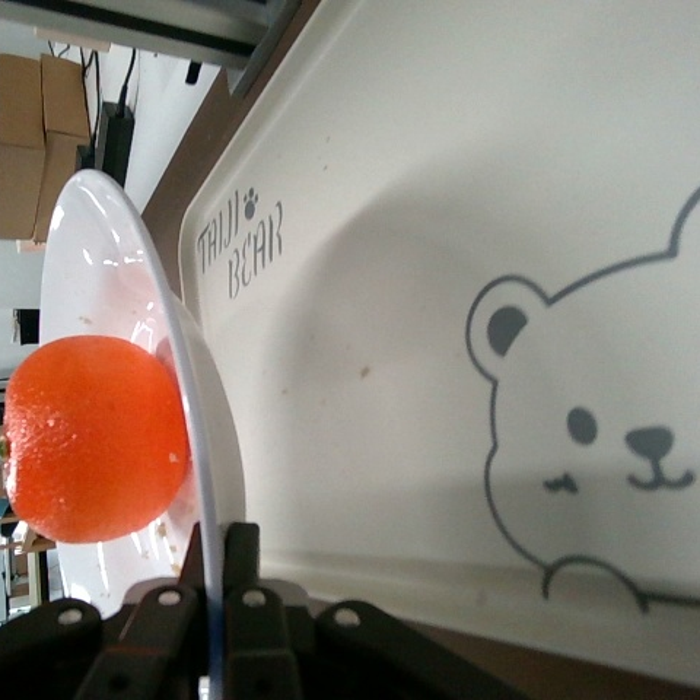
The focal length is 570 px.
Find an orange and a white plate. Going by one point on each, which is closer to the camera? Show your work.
Orange: at (95, 433), depth ≈ 17.6 cm
White plate: at (105, 288), depth ≈ 24.4 cm
Comparison: 17.6 < 24.4
Closer: orange
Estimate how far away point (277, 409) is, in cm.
31.8
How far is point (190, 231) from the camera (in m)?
0.43
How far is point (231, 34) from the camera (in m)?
0.32
